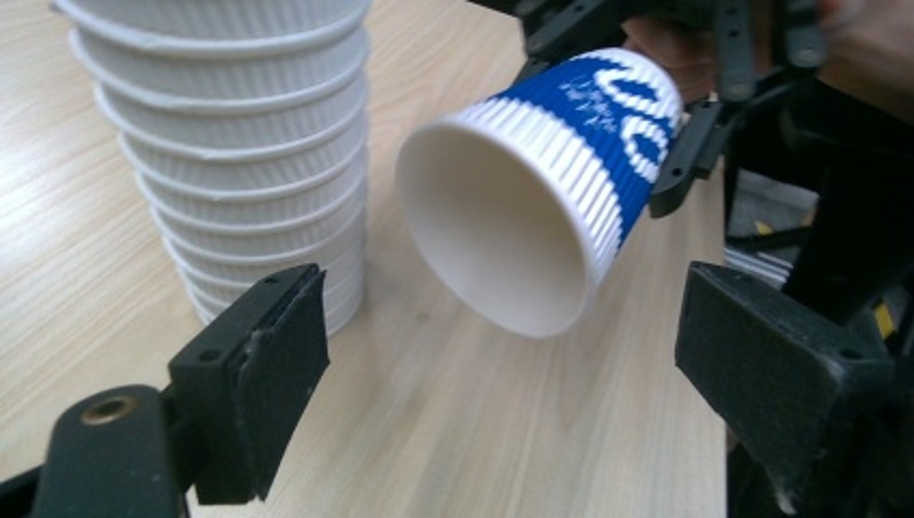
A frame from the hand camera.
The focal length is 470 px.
Measure the paper cup at <529, 171> for me, longest side.
9.7 centimetres

Tell me how far into the scene the paper cup at <529, 171> sits, measured from the camera.
11.5 centimetres

What width must the gripper clear to close on the paper cup at <529, 171>?
6.5 centimetres

